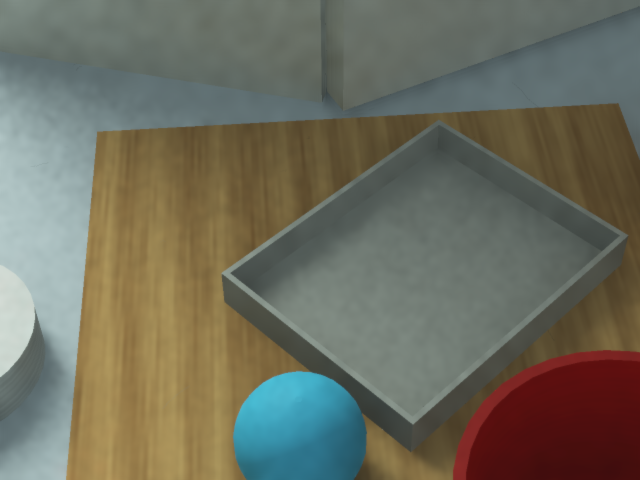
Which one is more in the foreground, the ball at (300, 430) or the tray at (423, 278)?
The ball.

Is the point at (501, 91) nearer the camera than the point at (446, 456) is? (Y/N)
N.

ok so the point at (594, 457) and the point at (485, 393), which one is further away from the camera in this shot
The point at (485, 393).

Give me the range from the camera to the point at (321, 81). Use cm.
48.5 centimeters.

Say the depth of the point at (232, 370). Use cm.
39.7 centimeters.

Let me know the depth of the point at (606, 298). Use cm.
41.7 centimeters.

